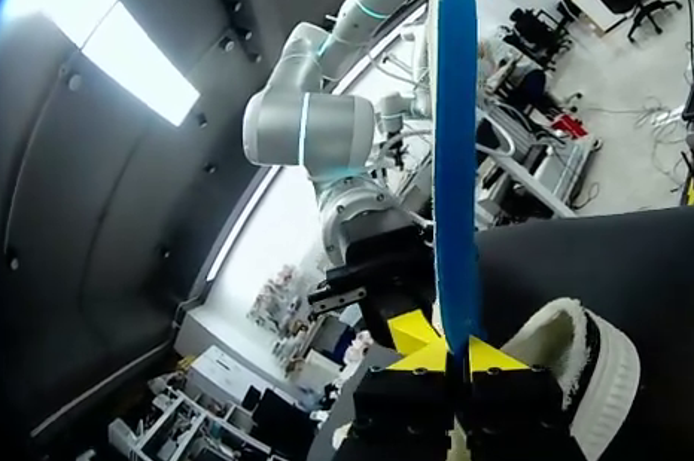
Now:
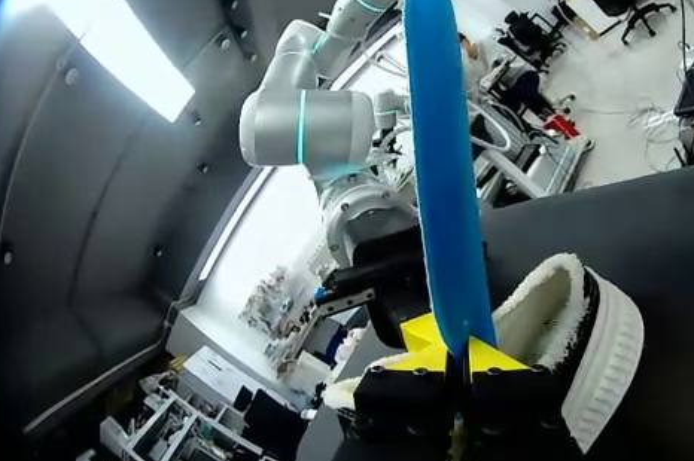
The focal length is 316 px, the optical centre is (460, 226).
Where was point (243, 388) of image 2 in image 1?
[251, 388]
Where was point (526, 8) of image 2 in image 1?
[531, 5]
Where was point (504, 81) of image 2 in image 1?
[510, 80]
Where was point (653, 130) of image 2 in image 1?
[661, 130]
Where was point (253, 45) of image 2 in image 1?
[258, 46]
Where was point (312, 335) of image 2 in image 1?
[319, 334]
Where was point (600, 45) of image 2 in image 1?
[607, 42]
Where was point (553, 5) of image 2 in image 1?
[558, 1]
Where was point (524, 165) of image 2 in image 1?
[532, 167]
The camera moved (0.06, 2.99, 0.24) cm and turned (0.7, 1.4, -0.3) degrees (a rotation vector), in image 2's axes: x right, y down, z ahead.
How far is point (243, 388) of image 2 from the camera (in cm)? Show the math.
Match in image 1: (251, 388)
Lens distortion: too large to triangulate
Estimated depth ≈ 236.7 cm
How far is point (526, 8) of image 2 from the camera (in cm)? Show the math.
Match in image 1: (531, 5)
Lens distortion: too large to triangulate
Estimated depth ≈ 464.2 cm
